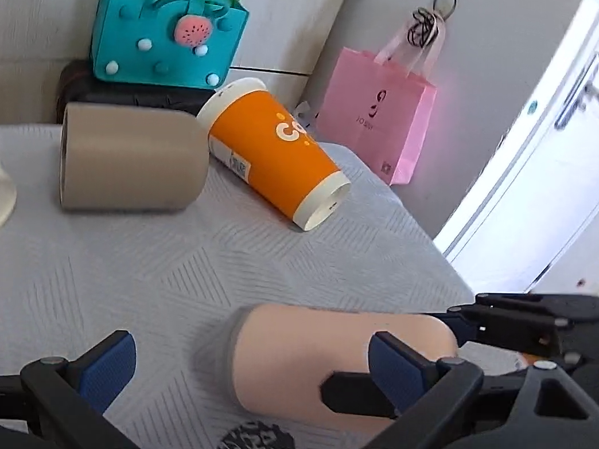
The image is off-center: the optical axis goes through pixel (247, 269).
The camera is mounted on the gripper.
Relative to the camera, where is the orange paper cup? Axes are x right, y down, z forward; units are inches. 0.2, -3.5, 14.1
